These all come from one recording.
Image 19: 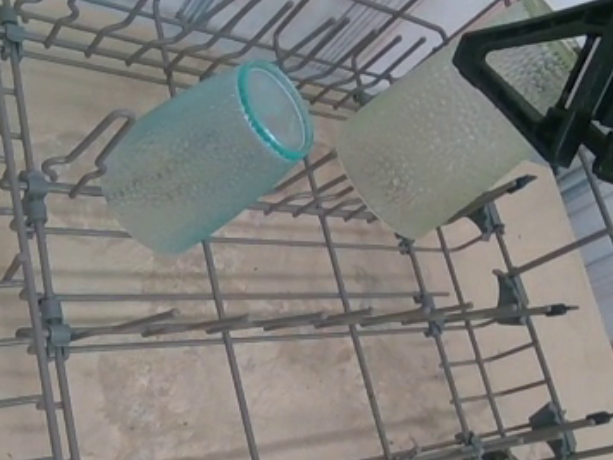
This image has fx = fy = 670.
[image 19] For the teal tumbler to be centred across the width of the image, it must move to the right.
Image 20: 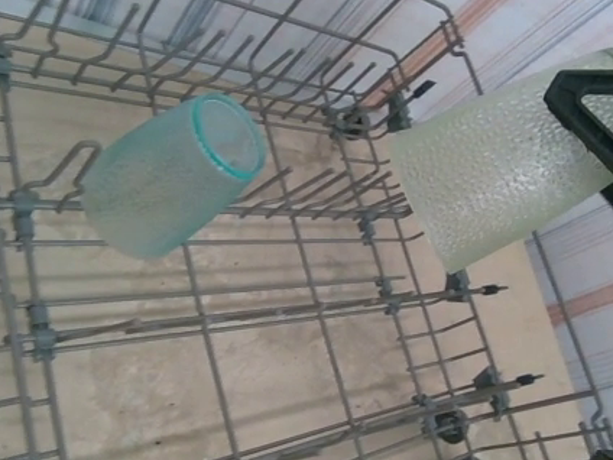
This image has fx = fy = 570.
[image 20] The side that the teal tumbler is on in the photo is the left.
